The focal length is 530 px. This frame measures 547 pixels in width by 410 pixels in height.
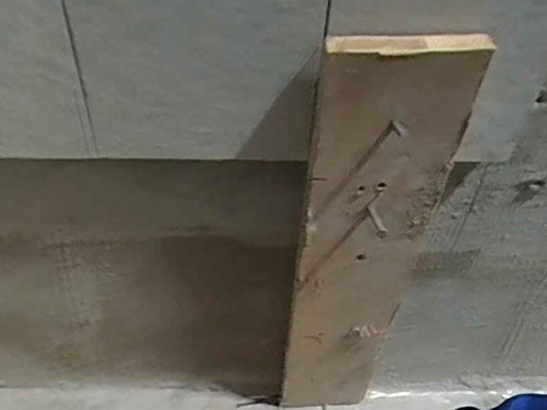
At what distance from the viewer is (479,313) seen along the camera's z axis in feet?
1.849

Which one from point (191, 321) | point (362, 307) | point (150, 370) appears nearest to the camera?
point (362, 307)

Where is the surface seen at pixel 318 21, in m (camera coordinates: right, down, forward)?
(0.026, -0.108, 0.311)

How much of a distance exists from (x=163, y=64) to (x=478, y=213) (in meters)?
0.295

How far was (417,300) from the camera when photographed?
1.778ft

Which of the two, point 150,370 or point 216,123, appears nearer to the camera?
point 216,123

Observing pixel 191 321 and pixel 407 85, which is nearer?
pixel 407 85

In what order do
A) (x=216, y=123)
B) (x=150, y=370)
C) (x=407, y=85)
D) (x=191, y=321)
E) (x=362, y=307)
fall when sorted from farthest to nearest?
(x=150, y=370), (x=191, y=321), (x=362, y=307), (x=216, y=123), (x=407, y=85)

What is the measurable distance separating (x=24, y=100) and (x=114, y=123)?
5.6 cm

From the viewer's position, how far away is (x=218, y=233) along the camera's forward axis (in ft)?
1.514

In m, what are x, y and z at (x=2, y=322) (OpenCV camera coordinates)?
(-0.274, 0.119, 0.536)

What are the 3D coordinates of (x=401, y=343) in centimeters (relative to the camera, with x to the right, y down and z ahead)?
(14.5, 15.7, 59.8)

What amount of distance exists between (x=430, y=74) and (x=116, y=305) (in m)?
0.371

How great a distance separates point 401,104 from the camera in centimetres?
32.8

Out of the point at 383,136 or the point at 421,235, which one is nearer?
the point at 383,136

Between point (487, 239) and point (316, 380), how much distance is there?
0.245 metres

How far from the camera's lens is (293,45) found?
1.037 feet

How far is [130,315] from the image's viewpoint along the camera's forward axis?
532 millimetres

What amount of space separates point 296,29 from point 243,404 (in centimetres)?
47.8

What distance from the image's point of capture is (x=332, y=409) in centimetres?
63.9

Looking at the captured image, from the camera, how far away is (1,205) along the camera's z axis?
0.427 meters

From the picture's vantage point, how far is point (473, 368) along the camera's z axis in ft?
2.109

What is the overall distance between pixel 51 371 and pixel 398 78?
520 mm
